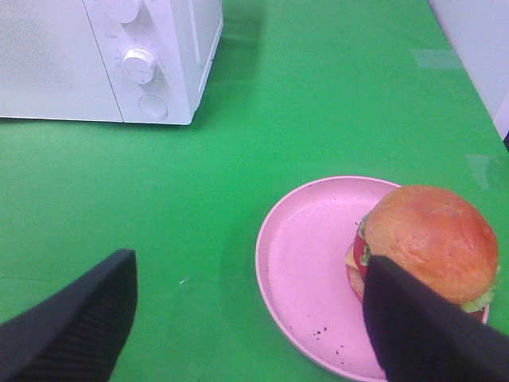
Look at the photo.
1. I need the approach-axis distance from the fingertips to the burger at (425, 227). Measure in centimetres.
Roughly 17.3 centimetres ahead of the tips.
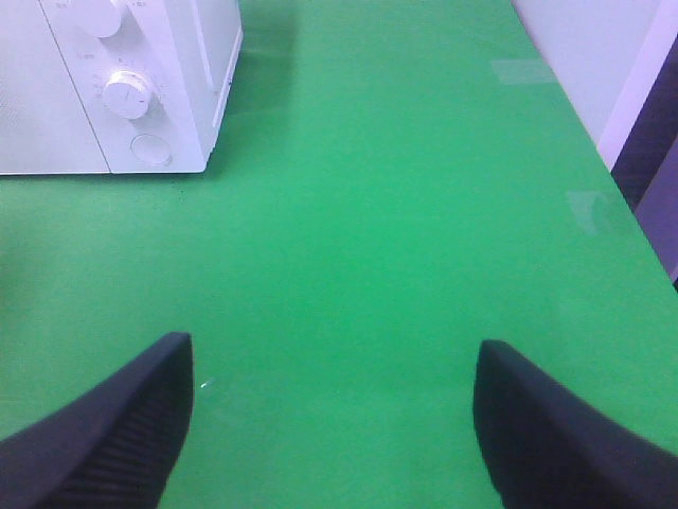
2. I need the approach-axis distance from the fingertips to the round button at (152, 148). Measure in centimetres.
Roughly 39.2 centimetres ahead of the tips.
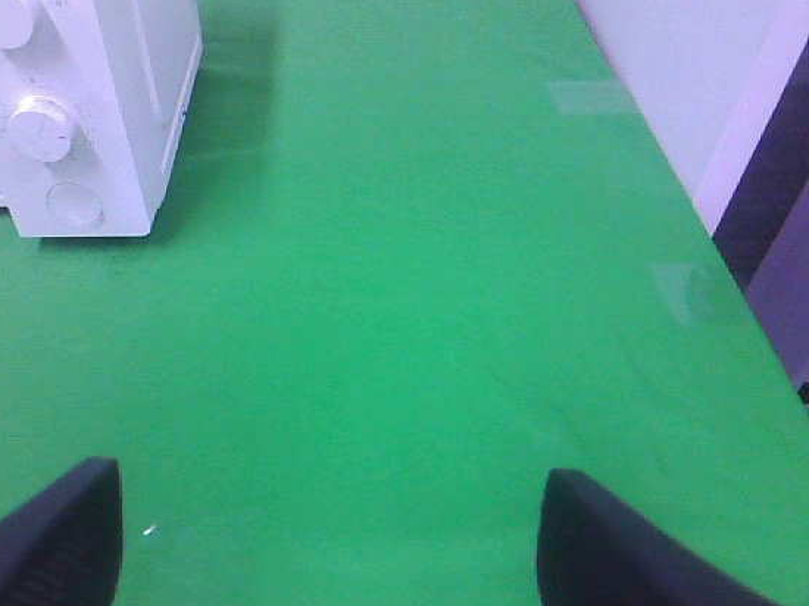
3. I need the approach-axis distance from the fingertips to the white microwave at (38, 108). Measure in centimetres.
Roughly 35.0 centimetres ahead of the tips.
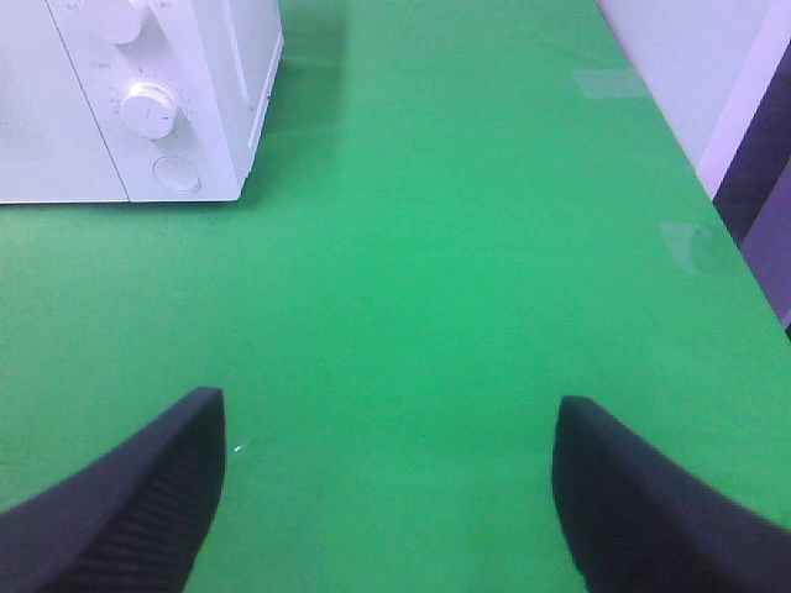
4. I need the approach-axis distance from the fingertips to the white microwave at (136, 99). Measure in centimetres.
Roughly 34.8 centimetres ahead of the tips.
